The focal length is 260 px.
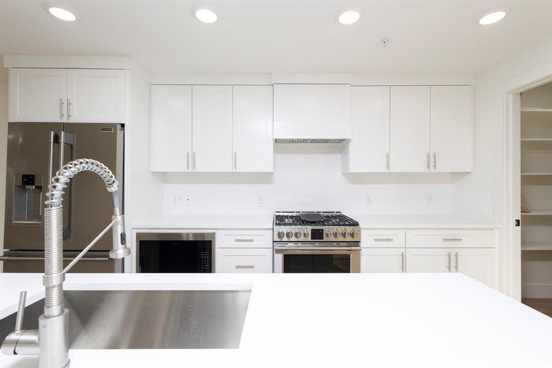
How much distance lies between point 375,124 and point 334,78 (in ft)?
2.10

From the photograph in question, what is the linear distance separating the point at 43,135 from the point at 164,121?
38.4 inches

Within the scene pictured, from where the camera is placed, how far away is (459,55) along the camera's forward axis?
2262mm

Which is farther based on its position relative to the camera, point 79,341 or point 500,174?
point 500,174

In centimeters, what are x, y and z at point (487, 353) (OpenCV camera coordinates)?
(50, 40, 61)

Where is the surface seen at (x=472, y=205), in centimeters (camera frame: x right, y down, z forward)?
(206, 23, 271)

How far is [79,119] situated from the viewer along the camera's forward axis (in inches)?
89.4

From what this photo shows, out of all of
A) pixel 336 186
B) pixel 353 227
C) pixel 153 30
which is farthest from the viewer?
pixel 336 186

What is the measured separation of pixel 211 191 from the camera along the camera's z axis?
3004mm

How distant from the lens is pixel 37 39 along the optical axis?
2.02 m

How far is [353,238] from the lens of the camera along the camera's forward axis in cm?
231

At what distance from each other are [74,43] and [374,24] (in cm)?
232

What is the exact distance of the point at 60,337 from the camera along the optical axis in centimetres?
53

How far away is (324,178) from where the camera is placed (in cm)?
302

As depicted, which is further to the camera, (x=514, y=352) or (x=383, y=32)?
(x=383, y=32)

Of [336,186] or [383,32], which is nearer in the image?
[383,32]

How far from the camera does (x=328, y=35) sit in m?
1.93

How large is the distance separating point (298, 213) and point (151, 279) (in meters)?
1.97

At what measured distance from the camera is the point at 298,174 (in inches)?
119

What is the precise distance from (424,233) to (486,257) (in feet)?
1.97

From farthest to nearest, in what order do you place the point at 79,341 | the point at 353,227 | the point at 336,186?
1. the point at 336,186
2. the point at 353,227
3. the point at 79,341

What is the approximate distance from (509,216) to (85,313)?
3.13m

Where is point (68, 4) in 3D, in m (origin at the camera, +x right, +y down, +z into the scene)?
(-1.31, -1.13, 1.63)
